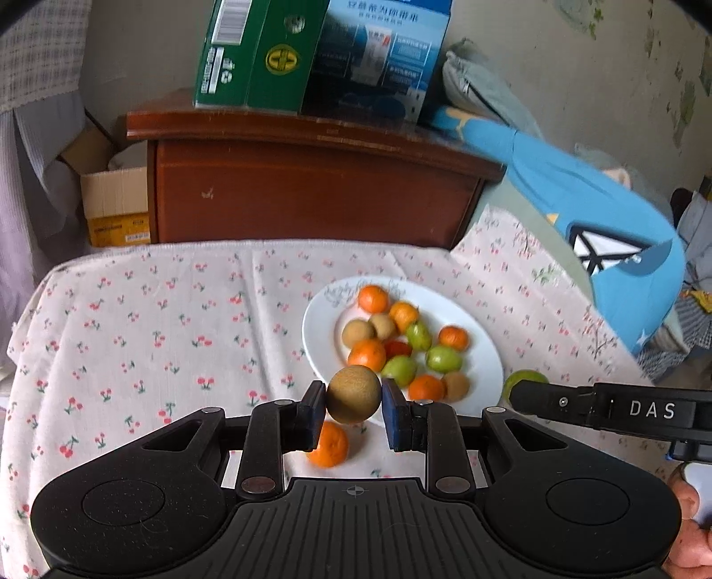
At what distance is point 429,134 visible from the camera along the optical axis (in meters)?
0.437

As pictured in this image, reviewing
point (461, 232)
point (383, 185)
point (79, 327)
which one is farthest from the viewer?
point (461, 232)

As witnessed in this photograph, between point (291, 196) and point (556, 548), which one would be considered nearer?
point (556, 548)

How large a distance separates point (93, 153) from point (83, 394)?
1.589 feet

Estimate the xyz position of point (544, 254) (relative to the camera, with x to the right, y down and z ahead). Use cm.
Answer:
(24.1, -6.8, 37.4)

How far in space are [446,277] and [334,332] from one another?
0.217 metres

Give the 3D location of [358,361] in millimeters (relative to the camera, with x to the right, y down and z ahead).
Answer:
(2, 43, 266)

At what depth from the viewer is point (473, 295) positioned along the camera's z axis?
44.0 centimetres

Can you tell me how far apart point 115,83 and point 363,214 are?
63.4 cm

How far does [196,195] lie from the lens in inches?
12.86

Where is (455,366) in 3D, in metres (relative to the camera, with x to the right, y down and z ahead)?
(0.090, 0.053, 0.288)

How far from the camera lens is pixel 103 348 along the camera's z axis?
0.225 meters

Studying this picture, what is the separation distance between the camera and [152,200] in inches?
12.33

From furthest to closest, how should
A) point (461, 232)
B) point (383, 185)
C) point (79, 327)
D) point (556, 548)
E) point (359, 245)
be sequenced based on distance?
1. point (461, 232)
2. point (359, 245)
3. point (383, 185)
4. point (79, 327)
5. point (556, 548)

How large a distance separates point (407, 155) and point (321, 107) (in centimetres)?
16.8

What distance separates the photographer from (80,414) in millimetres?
175

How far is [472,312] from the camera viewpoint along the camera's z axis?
1.338ft

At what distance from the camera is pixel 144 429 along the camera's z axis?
0.627 ft

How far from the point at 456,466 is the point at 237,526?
0.048 m

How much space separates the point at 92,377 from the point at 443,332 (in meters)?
0.325

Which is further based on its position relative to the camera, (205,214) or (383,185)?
(383,185)

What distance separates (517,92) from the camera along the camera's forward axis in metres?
0.731

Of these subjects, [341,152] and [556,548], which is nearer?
[556,548]
